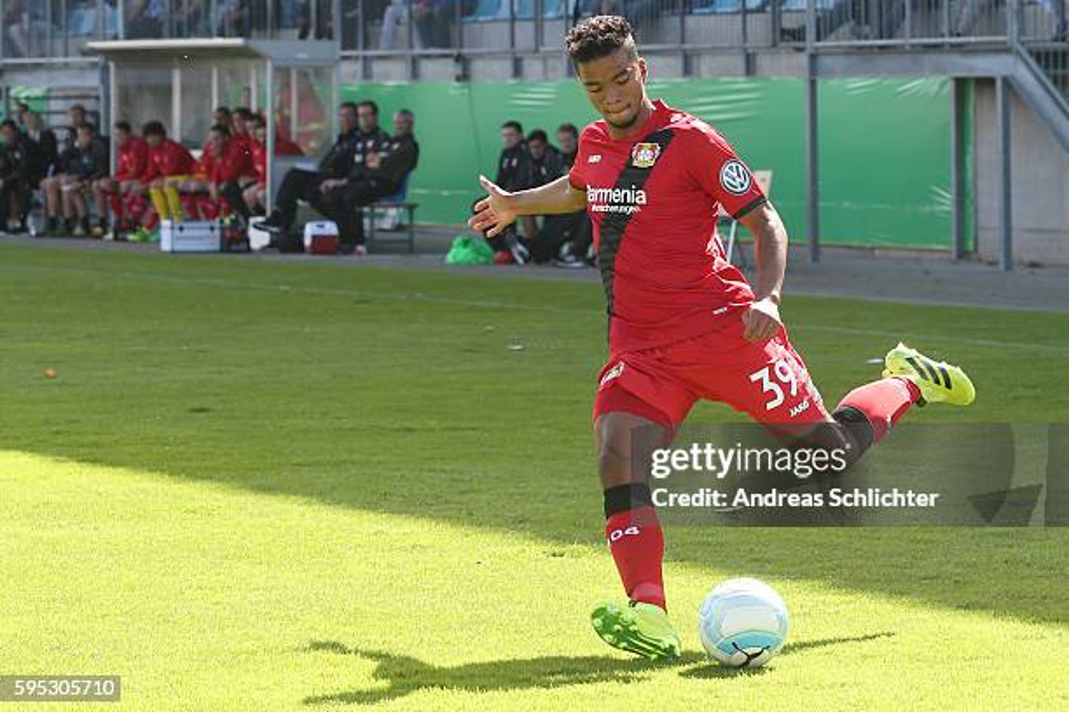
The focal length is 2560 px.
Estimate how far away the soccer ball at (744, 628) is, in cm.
743.8
